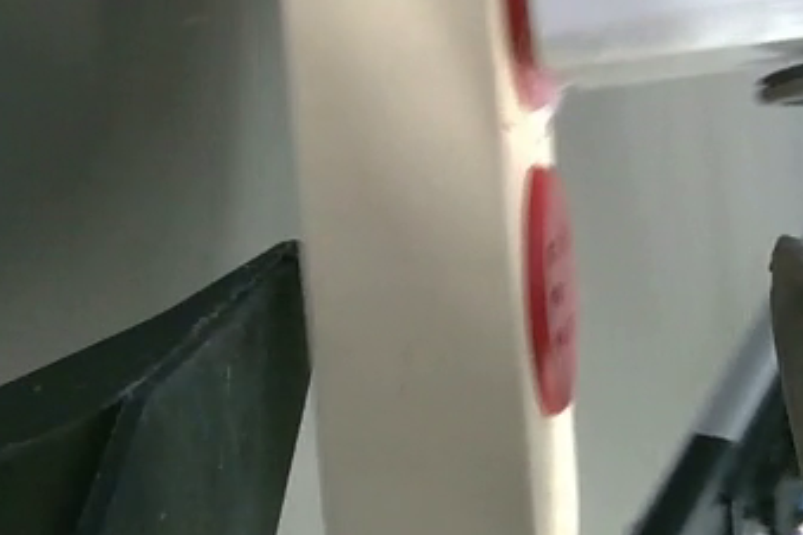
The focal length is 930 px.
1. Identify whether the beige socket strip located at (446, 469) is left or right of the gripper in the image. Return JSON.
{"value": "left"}
